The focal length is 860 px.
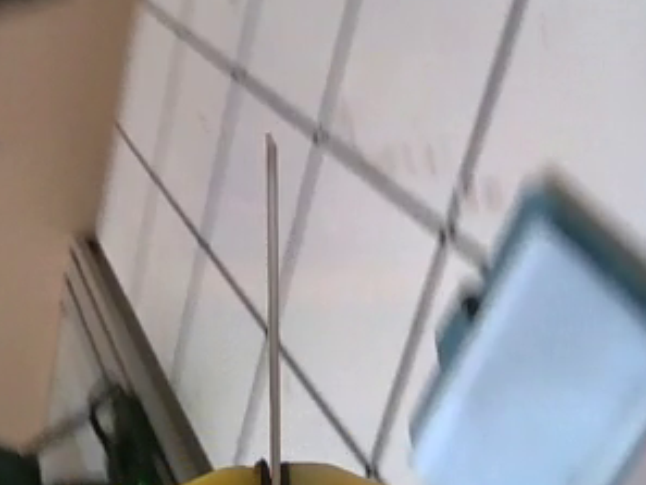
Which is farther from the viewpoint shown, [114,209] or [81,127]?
[81,127]

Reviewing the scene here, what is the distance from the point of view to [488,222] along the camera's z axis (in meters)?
0.281

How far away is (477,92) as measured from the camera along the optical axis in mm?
287

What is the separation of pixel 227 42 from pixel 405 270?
0.214m

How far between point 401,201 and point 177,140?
25.1 centimetres

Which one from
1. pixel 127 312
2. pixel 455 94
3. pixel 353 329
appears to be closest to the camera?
pixel 455 94

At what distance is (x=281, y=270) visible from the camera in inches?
15.97

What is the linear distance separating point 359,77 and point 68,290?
1.634 feet

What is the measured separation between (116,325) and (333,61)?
34.2 cm

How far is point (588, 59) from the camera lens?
245 mm

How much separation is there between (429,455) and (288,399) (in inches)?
4.16

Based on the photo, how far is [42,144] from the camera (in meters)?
0.710

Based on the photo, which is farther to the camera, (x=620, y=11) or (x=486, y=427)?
(x=486, y=427)

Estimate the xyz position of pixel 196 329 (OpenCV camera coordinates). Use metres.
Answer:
(-0.074, 0.050, 0.499)

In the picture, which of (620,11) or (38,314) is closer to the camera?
(620,11)

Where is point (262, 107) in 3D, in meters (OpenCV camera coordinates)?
(-0.031, -0.068, 0.431)

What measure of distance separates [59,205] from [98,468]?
0.759 feet

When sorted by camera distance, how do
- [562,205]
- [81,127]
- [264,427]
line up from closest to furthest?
[562,205] → [264,427] → [81,127]

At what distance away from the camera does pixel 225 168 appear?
0.468 metres

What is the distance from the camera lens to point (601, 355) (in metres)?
0.236

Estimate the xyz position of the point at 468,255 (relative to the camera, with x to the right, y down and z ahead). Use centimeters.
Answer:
(4.8, 0.4, 28.9)

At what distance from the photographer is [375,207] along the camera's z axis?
0.338 metres

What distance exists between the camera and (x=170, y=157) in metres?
0.548
